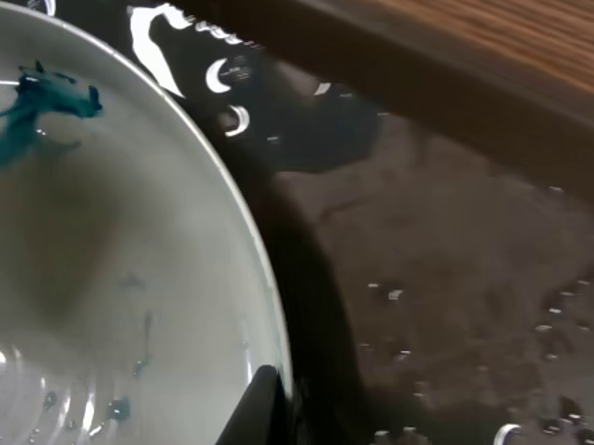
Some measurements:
camera depth of the spot at pixel column 311, row 344 = 10 cm
measured distance the spot at pixel column 42, row 380 to the spot at pixel column 68, row 0 = 10 cm
depth of the spot at pixel column 68, row 0 = 12 cm
the spot at pixel column 285, row 172 → the spot at pixel column 259, row 313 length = 3 cm
direct distance the spot at pixel column 429, row 98–the spot at pixel column 469, row 287 = 4 cm
the spot at pixel column 259, row 313 camera distance = 10 cm
the spot at pixel column 429, row 98 camera range = 10 cm
